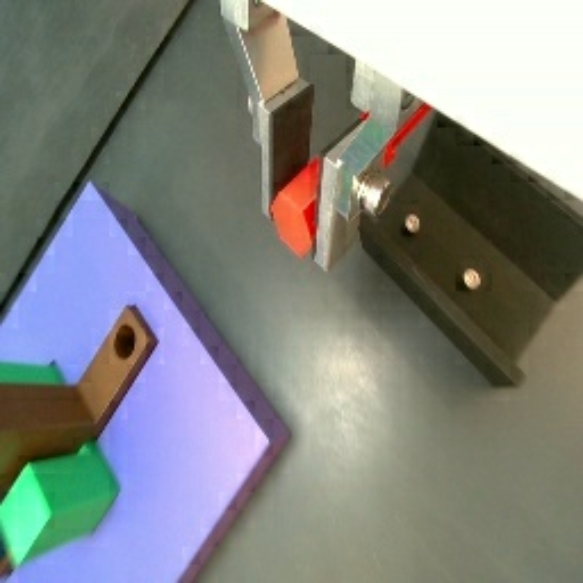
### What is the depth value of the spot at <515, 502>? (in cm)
I'd say 22.8 cm.

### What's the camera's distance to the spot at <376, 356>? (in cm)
It's 26.7 cm away.

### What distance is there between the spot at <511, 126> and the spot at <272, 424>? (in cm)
About 21.7 cm.

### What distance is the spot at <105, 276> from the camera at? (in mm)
The spot at <105, 276> sits about 285 mm away.

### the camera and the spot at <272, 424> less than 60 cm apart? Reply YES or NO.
YES

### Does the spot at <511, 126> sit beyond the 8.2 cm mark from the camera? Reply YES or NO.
NO

